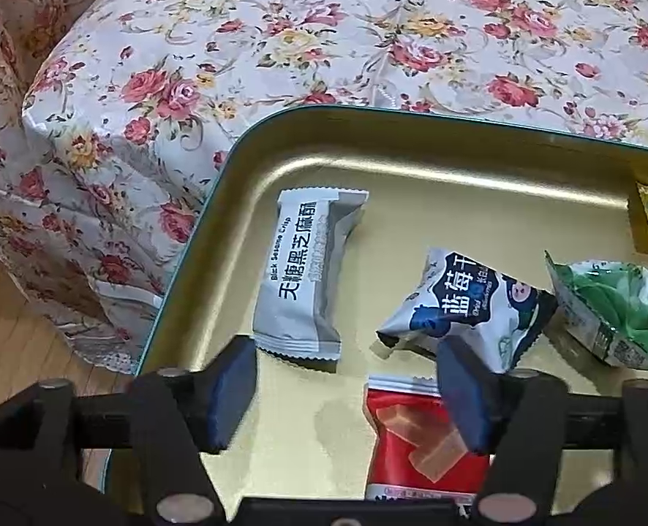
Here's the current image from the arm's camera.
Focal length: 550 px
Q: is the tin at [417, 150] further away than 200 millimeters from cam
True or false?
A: True.
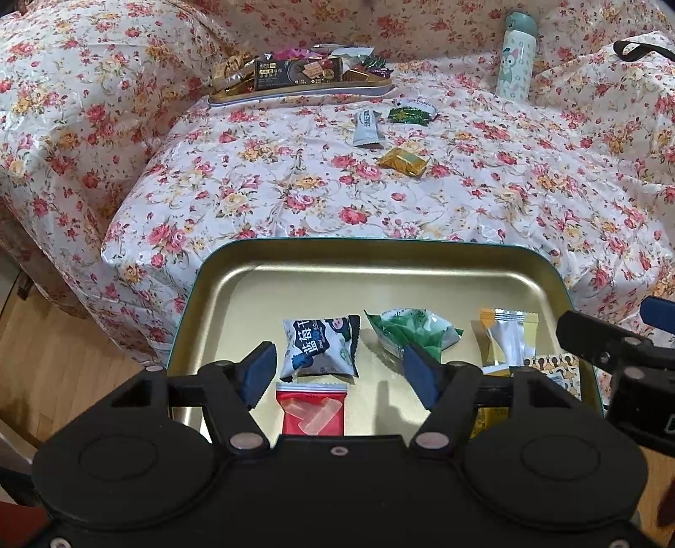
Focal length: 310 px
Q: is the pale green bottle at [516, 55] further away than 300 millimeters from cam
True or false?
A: True.
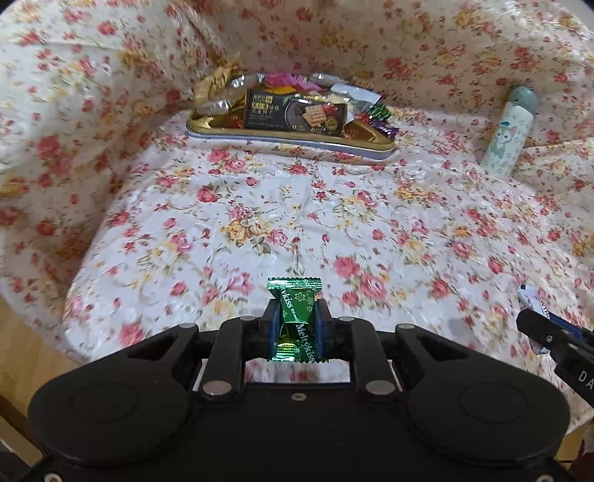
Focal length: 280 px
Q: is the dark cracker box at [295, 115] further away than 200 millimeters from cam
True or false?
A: True.
